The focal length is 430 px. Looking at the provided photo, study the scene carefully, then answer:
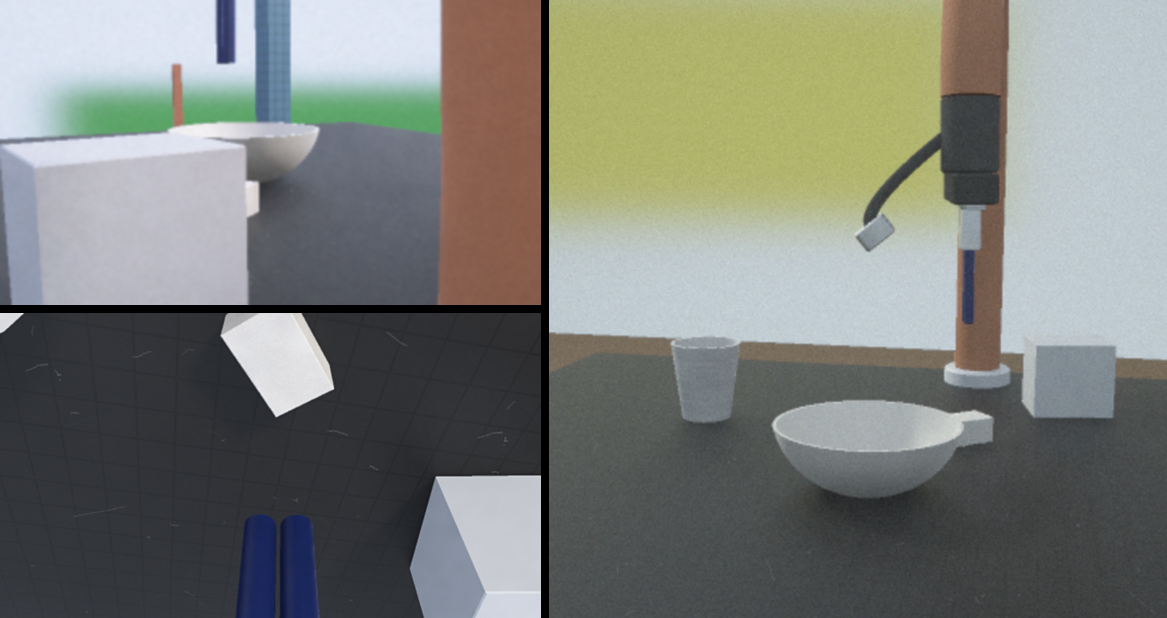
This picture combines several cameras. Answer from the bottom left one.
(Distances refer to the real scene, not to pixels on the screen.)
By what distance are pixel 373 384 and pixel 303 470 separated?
72 mm

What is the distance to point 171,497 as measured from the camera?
294mm

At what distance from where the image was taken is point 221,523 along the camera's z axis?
31.0 centimetres

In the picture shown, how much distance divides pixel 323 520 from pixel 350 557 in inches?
1.86

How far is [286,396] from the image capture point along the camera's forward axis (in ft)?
0.697

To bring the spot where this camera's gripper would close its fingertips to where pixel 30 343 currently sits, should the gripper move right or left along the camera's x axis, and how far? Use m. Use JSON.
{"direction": "left", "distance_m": 0.128}

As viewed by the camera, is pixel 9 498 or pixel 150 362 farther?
pixel 9 498

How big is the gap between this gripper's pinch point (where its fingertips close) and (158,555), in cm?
23.5

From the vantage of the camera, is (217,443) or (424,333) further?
(217,443)

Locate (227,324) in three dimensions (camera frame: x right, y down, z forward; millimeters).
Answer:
(-20, -65, 201)

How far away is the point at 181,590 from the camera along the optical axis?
14.26 inches

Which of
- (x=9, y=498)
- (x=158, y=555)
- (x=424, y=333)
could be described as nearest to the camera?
(x=424, y=333)

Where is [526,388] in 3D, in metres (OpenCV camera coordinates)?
(0.141, -0.042, 0.238)

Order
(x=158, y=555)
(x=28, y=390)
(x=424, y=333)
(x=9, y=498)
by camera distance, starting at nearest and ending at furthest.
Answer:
(x=424, y=333) → (x=28, y=390) → (x=9, y=498) → (x=158, y=555)

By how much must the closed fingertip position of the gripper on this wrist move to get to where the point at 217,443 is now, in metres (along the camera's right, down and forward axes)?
(-0.035, -0.031, 0.143)

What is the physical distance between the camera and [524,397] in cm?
24.2

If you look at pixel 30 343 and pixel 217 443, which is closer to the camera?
pixel 30 343

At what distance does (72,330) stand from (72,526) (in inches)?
6.01

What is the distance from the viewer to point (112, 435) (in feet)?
0.861

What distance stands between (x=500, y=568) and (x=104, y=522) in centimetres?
25.4

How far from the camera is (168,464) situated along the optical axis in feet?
0.906

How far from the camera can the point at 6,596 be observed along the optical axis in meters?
0.371

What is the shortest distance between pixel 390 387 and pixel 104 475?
0.187 meters

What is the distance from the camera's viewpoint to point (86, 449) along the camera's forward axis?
0.885 ft

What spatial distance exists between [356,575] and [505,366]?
0.190 metres

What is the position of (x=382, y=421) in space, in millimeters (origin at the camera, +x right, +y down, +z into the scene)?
(66, -26, 253)

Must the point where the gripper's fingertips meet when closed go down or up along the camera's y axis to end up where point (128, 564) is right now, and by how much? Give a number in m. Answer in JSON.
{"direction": "down", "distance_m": 0.061}
